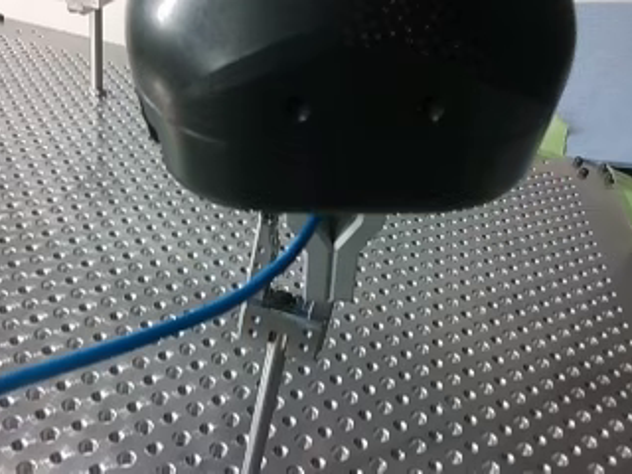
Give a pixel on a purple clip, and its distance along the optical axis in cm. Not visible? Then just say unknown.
unknown
At what distance from the camera does the spot at pixel [147, 253] appear? No need to be exact. Tell me briefly.
The spot at pixel [147, 253] sits about 42 centimeters away.
Compute the depth of the spot at pixel [613, 228] in camera coordinates. No need to be exact. Tell me briefly.
Roughly 60 centimeters.
Point to a thin post. Not visible? Then just say unknown.
[259, 415]
